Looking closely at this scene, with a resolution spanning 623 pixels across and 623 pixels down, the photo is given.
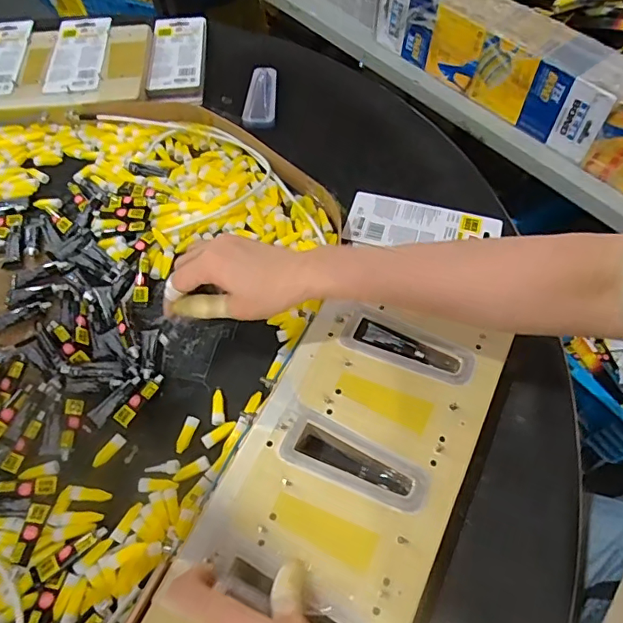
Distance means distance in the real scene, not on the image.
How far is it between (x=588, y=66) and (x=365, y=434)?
0.474m

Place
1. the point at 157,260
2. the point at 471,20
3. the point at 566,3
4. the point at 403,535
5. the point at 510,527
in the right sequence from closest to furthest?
the point at 403,535 → the point at 510,527 → the point at 157,260 → the point at 471,20 → the point at 566,3

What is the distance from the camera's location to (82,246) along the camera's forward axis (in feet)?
1.769

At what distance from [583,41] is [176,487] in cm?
64.0

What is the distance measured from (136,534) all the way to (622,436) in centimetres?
61.6

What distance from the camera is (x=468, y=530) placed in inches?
15.54

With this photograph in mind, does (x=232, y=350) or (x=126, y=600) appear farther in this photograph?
(x=232, y=350)

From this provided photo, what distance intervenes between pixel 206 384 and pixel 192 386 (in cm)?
1.3

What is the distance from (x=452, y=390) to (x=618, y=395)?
1.605 ft

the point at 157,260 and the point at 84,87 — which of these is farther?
the point at 84,87

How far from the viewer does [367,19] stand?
730 millimetres

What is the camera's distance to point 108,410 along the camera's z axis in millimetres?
446

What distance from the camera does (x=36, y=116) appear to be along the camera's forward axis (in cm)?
64.2

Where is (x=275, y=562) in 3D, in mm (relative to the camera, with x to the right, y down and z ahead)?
(-25, 177, 352)

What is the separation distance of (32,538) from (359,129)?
55.1cm

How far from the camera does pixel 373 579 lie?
1.131 ft

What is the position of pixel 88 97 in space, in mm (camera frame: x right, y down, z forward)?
(-282, -272, 634)

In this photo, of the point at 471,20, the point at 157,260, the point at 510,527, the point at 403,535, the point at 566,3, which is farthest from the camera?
the point at 566,3

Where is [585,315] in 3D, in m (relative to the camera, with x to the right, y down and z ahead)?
(0.178, 0.002, 0.325)

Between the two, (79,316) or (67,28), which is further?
(67,28)

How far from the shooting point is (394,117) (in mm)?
655

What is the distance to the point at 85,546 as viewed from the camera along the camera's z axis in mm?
391

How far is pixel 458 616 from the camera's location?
0.368 m
